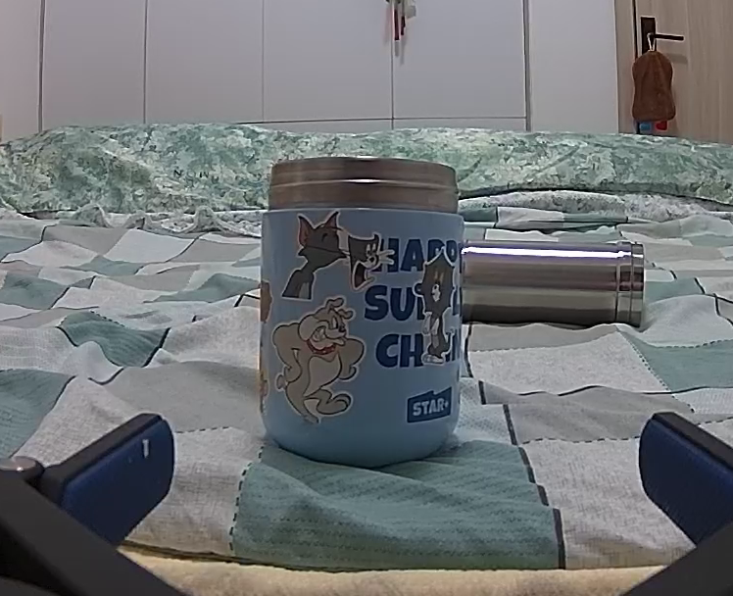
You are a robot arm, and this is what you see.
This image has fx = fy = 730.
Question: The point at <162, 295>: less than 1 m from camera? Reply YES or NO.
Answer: YES

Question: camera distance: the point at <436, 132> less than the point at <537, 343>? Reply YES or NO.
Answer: NO

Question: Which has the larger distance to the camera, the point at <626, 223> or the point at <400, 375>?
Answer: point at <626, 223>

